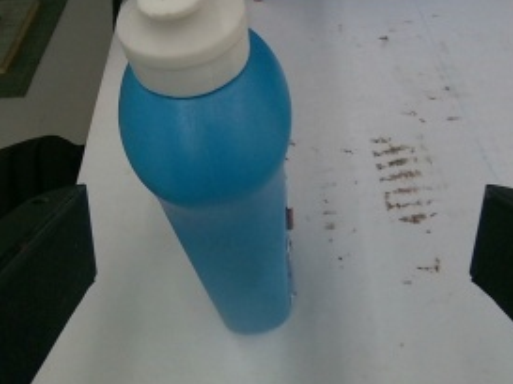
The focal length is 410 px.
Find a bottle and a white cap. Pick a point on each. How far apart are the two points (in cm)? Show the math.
Bottle: pixel (203, 96), depth ≈ 10.2 cm
White cap: pixel (181, 23), depth ≈ 9.0 cm
Offset across the image ≈ 1.4 cm
Depth offset = 10.2 - 9.0 = 1.2 cm
Total distance = sqrt(offset across the image^2 + depth offset^2) = sqrt(1.4^2 + 1.2^2) = 1.8 cm
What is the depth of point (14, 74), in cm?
141.2
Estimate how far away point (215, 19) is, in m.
0.09
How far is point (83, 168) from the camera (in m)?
0.32
